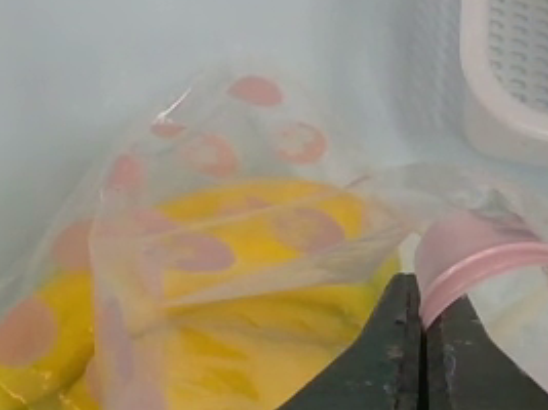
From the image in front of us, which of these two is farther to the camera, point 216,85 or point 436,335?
point 216,85

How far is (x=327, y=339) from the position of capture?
0.302 meters

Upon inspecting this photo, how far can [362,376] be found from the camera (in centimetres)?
9.7

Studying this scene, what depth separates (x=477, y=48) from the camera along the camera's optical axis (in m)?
0.347

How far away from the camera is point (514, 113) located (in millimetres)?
350

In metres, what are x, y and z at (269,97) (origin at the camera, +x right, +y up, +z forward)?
(-0.002, 0.055, 0.421)

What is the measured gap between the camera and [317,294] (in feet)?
1.000

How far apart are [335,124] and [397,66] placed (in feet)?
0.175

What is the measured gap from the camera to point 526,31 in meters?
0.468

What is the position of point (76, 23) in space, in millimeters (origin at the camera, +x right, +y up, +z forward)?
(-96, 90, 424)

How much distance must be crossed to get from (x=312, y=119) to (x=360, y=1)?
0.085m

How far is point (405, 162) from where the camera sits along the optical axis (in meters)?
0.423

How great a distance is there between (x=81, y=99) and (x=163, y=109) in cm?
3.8

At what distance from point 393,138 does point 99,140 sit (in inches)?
5.72

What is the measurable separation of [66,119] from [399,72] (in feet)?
0.562

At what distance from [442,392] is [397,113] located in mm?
353

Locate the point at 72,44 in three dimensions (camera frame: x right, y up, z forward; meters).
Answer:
(-0.097, 0.079, 0.420)

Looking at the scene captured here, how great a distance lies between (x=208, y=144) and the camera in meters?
0.389

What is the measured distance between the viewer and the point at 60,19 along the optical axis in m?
0.424
